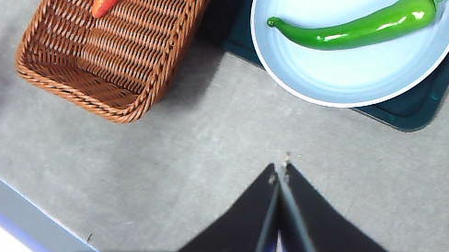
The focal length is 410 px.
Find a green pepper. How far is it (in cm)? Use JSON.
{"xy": [412, 13], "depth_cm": 36.2}
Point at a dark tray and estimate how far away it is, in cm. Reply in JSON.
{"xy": [408, 111], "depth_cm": 37.4}
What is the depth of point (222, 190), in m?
0.411
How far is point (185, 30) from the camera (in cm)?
40.6
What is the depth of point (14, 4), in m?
0.577
